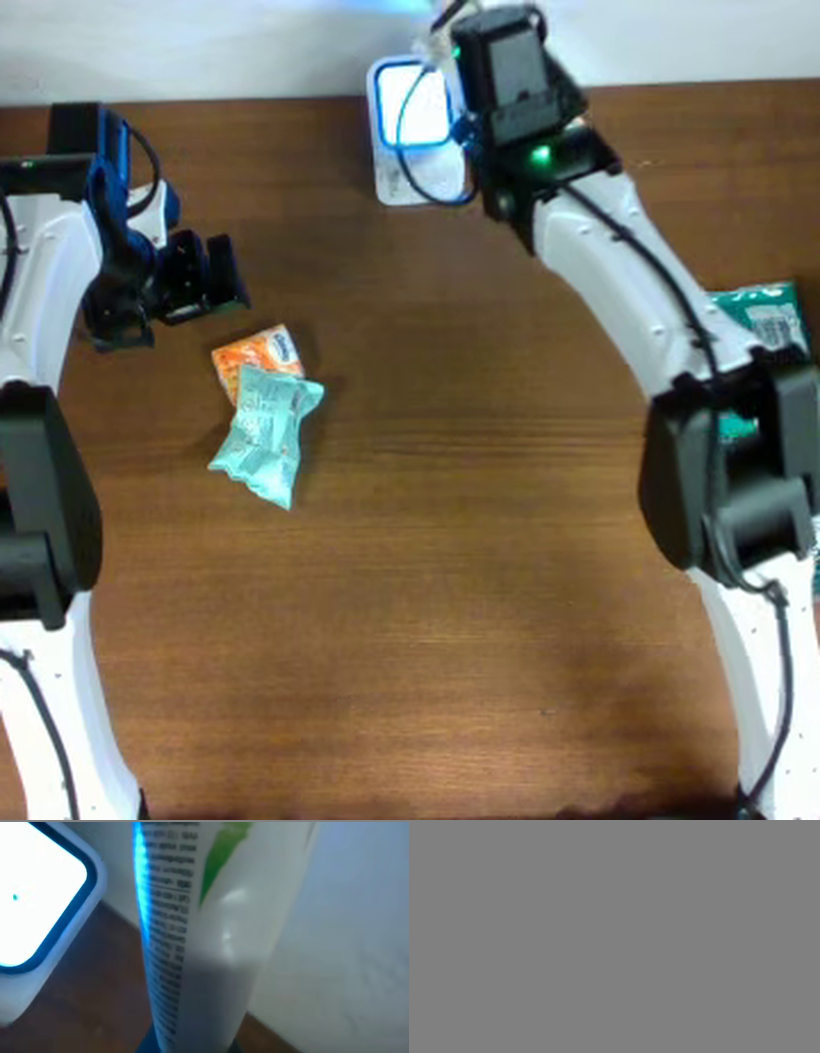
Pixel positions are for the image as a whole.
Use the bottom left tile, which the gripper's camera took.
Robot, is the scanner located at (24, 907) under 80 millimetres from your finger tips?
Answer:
no
